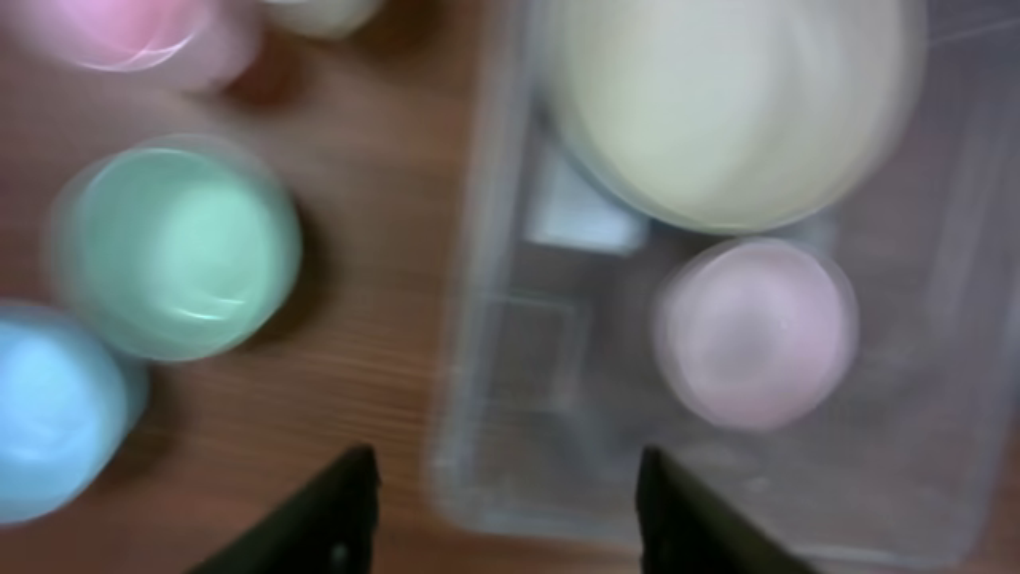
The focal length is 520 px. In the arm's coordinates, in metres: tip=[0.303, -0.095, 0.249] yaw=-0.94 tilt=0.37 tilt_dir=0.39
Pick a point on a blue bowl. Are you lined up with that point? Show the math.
Blue bowl: at (48, 407)
Where the gripper would land: (474, 299)
Gap right in the image ≈ -0.280 m
Gap up in the image ≈ -0.073 m
Image right, in the arm's axes = (cos(yaw), sin(yaw)) = (cos(-0.94), sin(-0.94)) = (0.590, -0.808)
Image up, in the arm's axes = (-sin(yaw), cos(yaw)) = (0.808, 0.590)
Move = gap right × image right + gap up × image up = -0.280 × (0.590, -0.808) + (-0.073) × (0.808, 0.590) = (-0.224, 0.183) m
New position = tip + move = (0.303, -0.095) + (-0.224, 0.183) = (0.079, 0.088) m
Length of the move = √((-0.224)² + 0.183²) = 0.289 m
Lined up (within 0.02 m)? 0.289 ≥ 0.02, so no
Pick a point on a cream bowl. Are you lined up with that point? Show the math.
Cream bowl: at (733, 104)
Where the gripper would land: (474, 299)
Gap right in the image ≈ 0.163 m
Gap up in the image ≈ 0.128 m
Image right, in the arm's axes = (cos(yaw), sin(yaw)) = (cos(-0.94), sin(-0.94)) = (0.590, -0.808)
Image up, in the arm's axes = (-sin(yaw), cos(yaw)) = (0.808, 0.590)
Move = gap right × image right + gap up × image up = 0.163 × (0.590, -0.808) + 0.128 × (0.808, 0.590) = (0.200, -0.056) m
New position = tip + move = (0.303, -0.095) + (0.200, -0.056) = (0.503, -0.151) m
Length of the move = √(0.200² + (-0.056)²) = 0.208 m
Lined up (within 0.02 m)? 0.208 ≥ 0.02, so no
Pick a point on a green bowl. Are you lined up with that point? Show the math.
Green bowl: at (176, 247)
Where the gripper would land: (474, 299)
Gap right in the image ≈ -0.193 m
Gap up in the image ≈ 0.033 m
Image right, in the arm's axes = (cos(yaw), sin(yaw)) = (cos(-0.94), sin(-0.94)) = (0.590, -0.808)
Image up, in the arm's axes = (-sin(yaw), cos(yaw)) = (0.808, 0.590)
Move = gap right × image right + gap up × image up = -0.193 × (0.590, -0.808) + 0.033 × (0.808, 0.590) = (-0.087, 0.175) m
New position = tip + move = (0.303, -0.095) + (-0.087, 0.175) = (0.216, 0.080) m
Length of the move = √((-0.087)² + 0.175²) = 0.195 m
Lined up (within 0.02 m)? 0.195 ≥ 0.02, so no
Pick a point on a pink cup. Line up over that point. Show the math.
Pink cup: at (120, 24)
Where the gripper would land: (474, 299)
Gap right in the image ≈ -0.185 m
Gap up in the image ≈ 0.150 m
Image right, in the arm's axes = (cos(yaw), sin(yaw)) = (cos(-0.94), sin(-0.94)) = (0.590, -0.808)
Image up, in the arm's axes = (-sin(yaw), cos(yaw)) = (0.808, 0.590)
Move = gap right × image right + gap up × image up = -0.185 × (0.590, -0.808) + 0.150 × (0.808, 0.590) = (0.012, 0.238) m
New position = tip + move = (0.303, -0.095) + (0.012, 0.238) = (0.315, 0.143) m
Length of the move = √(0.012² + 0.238²) = 0.238 m
Lined up before the move (within 0.02 m)? 0.238 ≥ 0.02, so no
